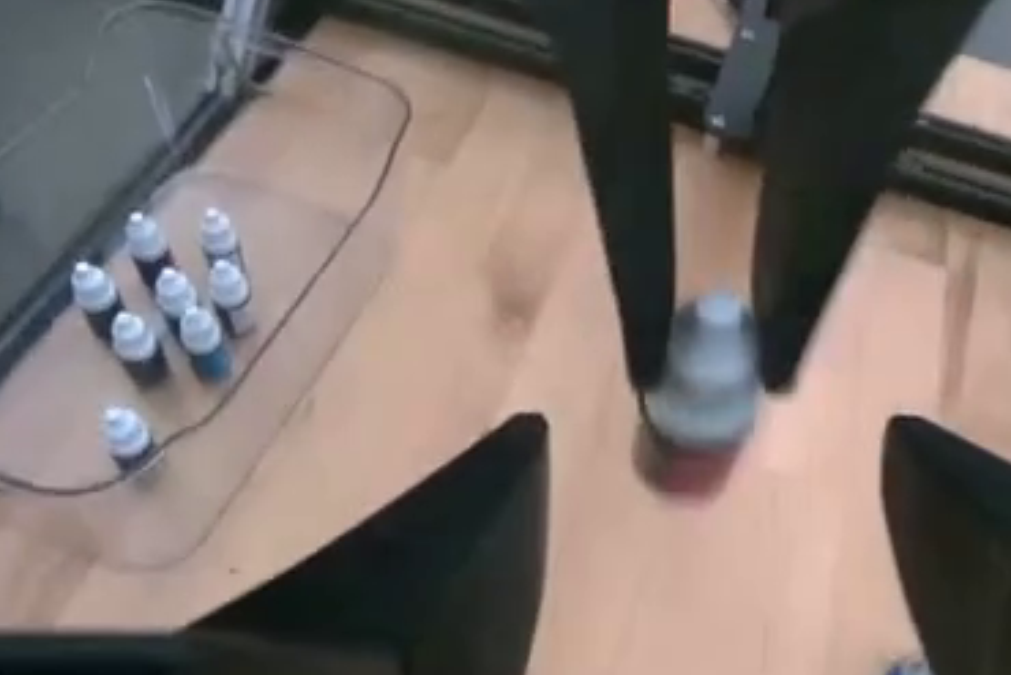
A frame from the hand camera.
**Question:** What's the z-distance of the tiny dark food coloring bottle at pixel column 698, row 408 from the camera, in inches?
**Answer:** 5

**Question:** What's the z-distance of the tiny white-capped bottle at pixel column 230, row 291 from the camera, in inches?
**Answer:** 18

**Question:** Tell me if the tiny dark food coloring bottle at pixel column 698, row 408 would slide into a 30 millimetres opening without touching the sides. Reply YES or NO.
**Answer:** YES.

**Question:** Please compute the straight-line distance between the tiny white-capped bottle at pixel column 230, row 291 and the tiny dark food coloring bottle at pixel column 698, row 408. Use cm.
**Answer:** 38

